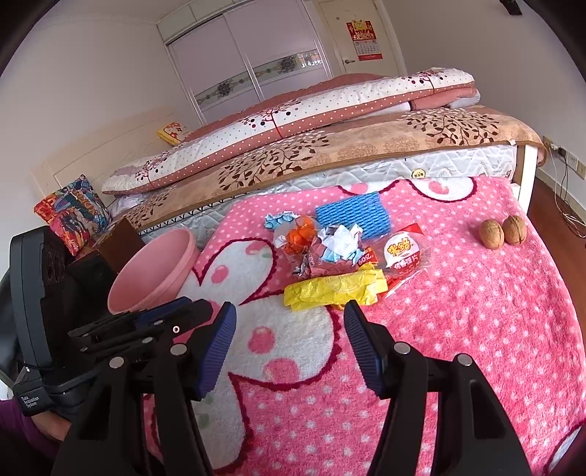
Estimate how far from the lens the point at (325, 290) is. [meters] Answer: 0.197 m
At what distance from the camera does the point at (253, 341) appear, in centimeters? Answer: 21.7 cm
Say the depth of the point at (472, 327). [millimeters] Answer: 144 mm
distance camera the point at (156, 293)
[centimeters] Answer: 28.3 cm
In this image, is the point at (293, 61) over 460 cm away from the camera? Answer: nope
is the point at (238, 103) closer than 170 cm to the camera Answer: nope
